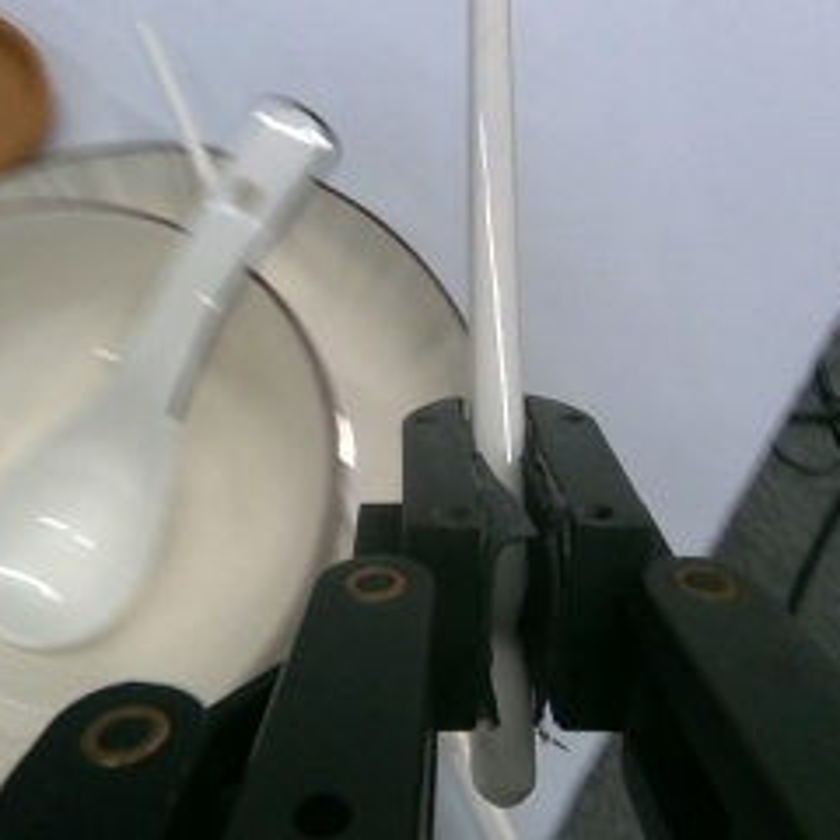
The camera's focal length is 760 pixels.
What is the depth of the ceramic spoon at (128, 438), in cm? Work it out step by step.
True size ≈ 13.5 cm
Edges: (4, 638), (323, 127)
Apparent size = √((323 - 4)² + (638 - 127)²) = 602 px
Distance from the camera = focal length · true size / apparent size = 760 · 13.5 / 602 = 17.0 cm
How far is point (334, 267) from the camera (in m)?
0.220
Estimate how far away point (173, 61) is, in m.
0.257
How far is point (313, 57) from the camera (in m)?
0.263
